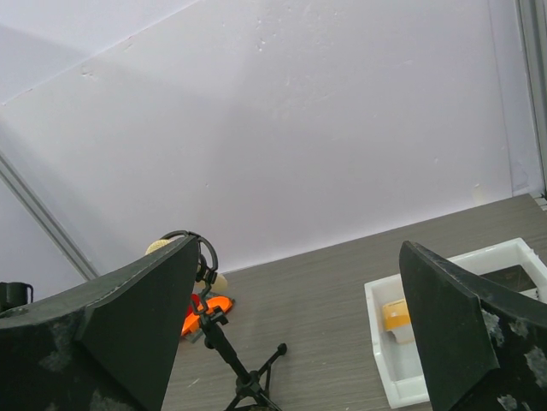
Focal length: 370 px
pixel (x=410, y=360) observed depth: 51 cm
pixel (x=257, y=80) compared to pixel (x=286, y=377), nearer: pixel (x=286, y=377)
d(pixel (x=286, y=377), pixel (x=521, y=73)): 67 cm
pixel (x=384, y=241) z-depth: 79 cm
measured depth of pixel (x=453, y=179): 75 cm
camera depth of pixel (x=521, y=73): 63 cm
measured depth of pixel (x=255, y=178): 86 cm
